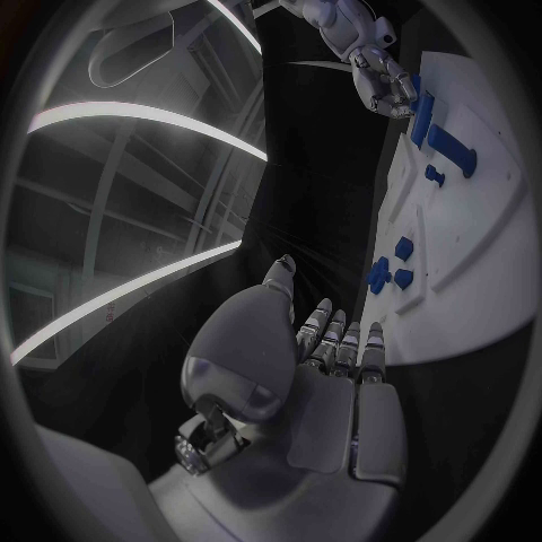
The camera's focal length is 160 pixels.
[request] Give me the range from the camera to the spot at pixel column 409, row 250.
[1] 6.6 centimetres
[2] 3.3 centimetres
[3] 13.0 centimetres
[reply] [3] 13.0 centimetres
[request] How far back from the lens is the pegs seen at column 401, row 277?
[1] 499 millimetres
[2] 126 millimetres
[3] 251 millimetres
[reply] [2] 126 millimetres
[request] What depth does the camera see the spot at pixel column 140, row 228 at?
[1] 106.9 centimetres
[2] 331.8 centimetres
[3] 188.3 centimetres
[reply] [3] 188.3 centimetres
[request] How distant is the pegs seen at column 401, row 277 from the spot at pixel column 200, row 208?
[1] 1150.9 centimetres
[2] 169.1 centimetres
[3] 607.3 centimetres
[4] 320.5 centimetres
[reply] [4] 320.5 centimetres
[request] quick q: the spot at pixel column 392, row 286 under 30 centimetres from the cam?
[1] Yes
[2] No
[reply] [1] Yes
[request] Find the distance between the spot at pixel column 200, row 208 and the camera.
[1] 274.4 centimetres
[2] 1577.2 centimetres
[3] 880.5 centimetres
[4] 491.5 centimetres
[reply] [1] 274.4 centimetres
